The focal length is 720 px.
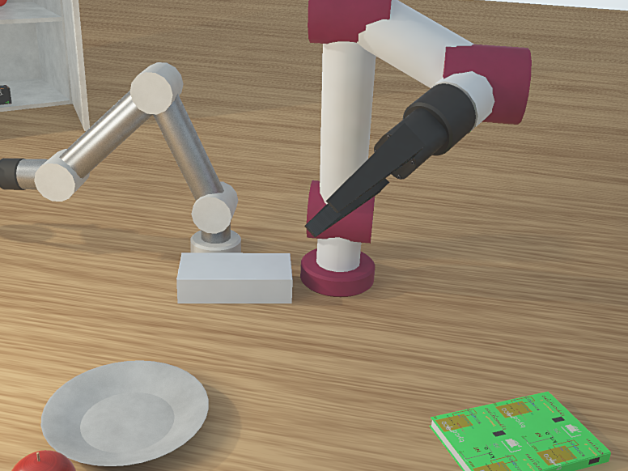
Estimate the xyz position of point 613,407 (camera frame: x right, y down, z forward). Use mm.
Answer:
(395, 227, 956)

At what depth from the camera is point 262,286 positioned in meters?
1.140

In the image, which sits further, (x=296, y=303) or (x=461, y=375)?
(x=296, y=303)

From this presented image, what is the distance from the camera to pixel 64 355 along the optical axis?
1.004 m

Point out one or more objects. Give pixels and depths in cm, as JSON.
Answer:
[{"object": "plate", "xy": [125, 413], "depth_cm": 89.5}, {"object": "box", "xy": [235, 278], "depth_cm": 113.2}]

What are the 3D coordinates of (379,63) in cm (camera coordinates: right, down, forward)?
(25.6, -67.5, 283.8)

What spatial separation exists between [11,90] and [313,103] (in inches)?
36.14

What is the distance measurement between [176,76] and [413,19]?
1.448 feet

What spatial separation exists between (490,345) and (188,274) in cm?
47.3

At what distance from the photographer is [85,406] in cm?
89.9

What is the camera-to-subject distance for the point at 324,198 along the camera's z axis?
1137 mm

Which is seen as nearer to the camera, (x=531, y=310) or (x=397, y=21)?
(x=397, y=21)

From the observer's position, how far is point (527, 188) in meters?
1.674

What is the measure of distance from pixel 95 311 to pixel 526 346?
653 millimetres

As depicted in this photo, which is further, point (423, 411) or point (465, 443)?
point (423, 411)

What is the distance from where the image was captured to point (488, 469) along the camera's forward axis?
820 mm

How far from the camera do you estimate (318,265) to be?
1.207 metres

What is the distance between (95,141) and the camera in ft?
3.873
